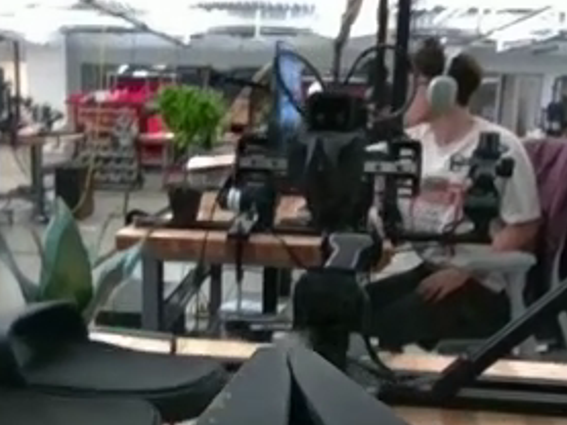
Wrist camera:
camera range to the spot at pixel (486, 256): 208.4 centimeters.
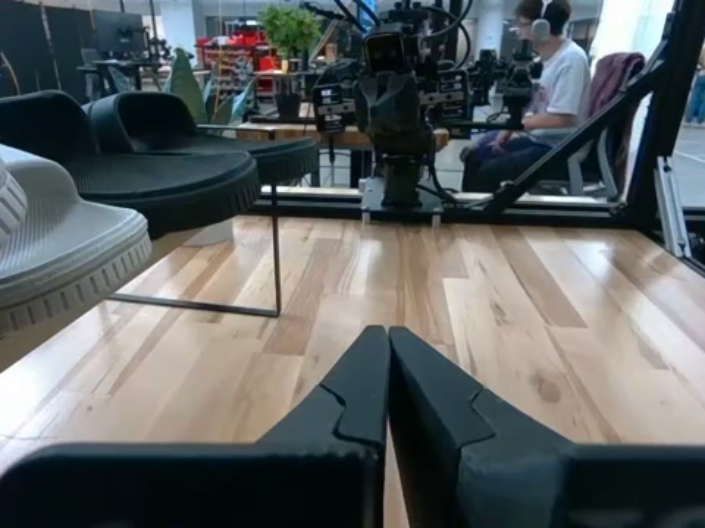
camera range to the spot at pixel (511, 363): 41.2 centimeters.
